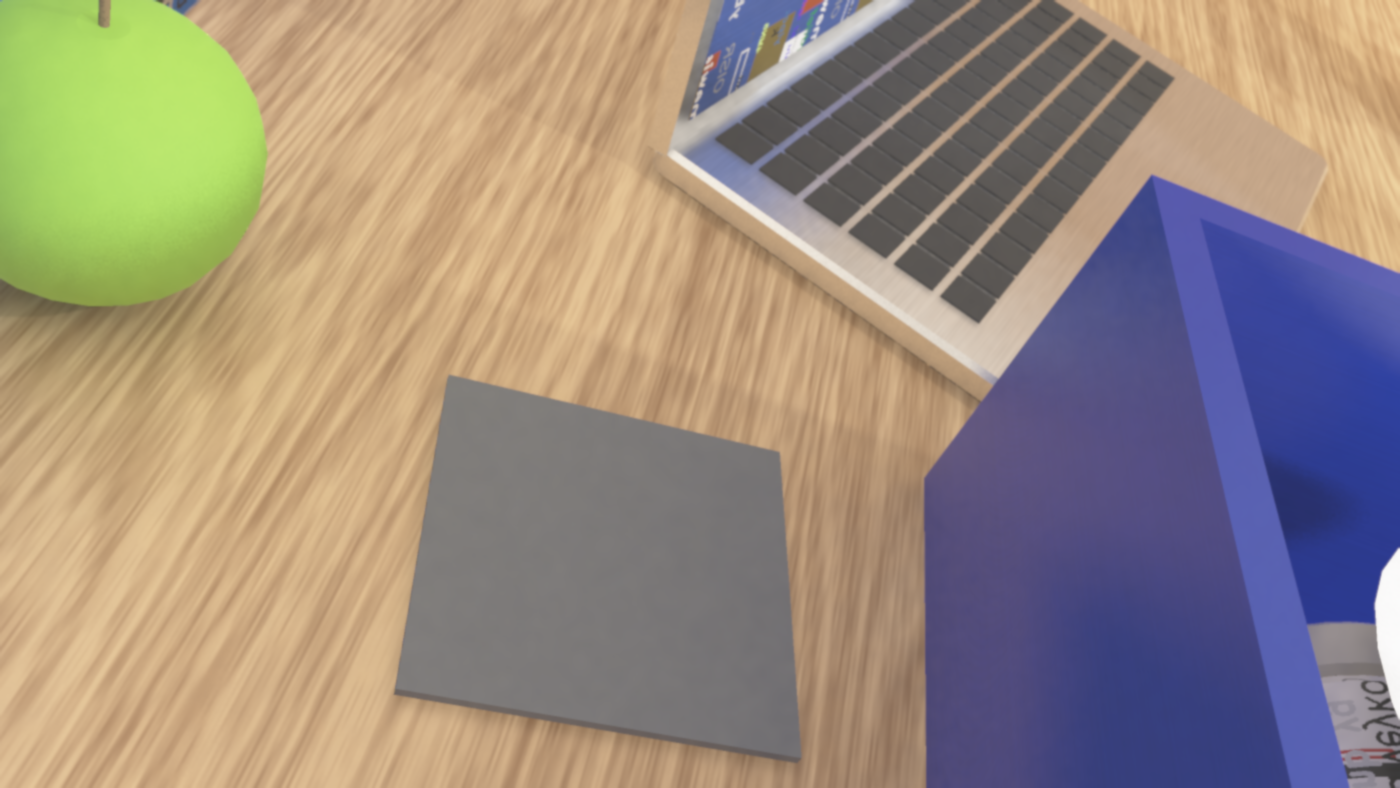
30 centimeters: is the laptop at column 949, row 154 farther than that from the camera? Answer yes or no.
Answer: yes
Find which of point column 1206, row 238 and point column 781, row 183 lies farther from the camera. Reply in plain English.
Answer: Point column 781, row 183 is further.
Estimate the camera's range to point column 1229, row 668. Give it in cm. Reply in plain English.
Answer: Maybe 22.4 centimeters.
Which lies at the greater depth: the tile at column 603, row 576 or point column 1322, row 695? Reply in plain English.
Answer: The tile at column 603, row 576, I'd say.
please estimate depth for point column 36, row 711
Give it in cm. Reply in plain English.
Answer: 26.2 centimeters from the camera.
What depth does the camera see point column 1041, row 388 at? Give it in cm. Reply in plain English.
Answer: The depth is 33.7 centimeters.
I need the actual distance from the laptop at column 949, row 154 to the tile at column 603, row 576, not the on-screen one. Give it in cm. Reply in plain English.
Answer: Best guess: 25.4 centimeters.
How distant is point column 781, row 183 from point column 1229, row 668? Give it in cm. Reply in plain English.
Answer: Somewhere around 26.6 centimeters.
